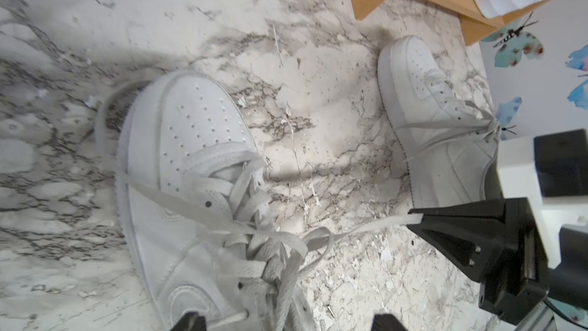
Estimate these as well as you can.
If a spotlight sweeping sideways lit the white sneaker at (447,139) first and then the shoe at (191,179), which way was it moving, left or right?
Left
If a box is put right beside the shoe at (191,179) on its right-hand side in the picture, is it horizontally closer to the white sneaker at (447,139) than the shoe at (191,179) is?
Yes
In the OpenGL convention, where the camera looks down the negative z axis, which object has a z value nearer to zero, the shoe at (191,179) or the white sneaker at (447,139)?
The shoe
